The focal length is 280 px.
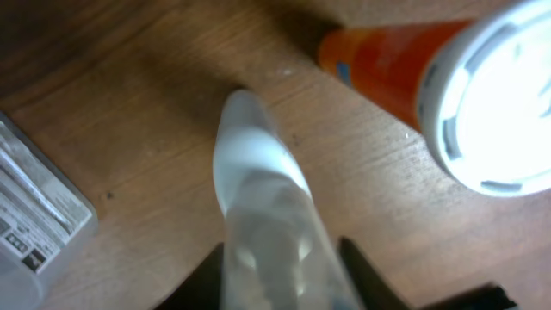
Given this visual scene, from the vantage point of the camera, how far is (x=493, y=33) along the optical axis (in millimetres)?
44

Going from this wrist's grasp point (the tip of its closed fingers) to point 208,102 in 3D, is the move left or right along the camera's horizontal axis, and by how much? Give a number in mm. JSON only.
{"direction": "left", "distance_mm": 41}

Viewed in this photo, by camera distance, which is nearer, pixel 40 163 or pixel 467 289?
pixel 40 163

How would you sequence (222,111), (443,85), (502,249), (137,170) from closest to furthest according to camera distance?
(443,85) < (222,111) < (137,170) < (502,249)

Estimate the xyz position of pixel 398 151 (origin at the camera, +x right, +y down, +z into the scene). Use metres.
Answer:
(0.088, -0.001, 0.197)

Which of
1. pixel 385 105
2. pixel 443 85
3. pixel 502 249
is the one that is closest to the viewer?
pixel 443 85

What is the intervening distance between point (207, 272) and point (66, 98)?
0.169 m

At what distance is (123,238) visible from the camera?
0.221 meters

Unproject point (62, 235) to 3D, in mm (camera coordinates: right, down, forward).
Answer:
(-126, 49, 166)

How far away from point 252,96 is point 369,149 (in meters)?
0.090

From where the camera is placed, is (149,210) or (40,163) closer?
(40,163)

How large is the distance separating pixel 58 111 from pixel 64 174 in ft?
0.152

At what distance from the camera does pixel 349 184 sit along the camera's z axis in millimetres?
206

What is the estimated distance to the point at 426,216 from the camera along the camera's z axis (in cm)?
21.9

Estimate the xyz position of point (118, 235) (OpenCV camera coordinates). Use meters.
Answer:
(-0.122, 0.065, 0.220)

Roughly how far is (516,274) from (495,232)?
5.6 cm

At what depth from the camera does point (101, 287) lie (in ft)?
0.790

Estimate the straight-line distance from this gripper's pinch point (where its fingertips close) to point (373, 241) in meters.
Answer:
0.160

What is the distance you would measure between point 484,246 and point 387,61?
239 mm

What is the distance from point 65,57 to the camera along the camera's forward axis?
16.7 centimetres

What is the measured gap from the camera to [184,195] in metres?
0.206

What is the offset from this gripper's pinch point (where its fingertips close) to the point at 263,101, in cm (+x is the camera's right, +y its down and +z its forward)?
(-0.6, -6.9, 8.5)

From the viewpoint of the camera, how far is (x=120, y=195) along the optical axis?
0.205 m

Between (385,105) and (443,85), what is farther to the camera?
(385,105)

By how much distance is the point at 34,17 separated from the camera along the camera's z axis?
0.158 m

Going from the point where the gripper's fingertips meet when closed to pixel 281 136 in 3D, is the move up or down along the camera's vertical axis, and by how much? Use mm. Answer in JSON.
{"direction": "up", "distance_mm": 47}

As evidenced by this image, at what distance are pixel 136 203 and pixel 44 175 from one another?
0.193ft
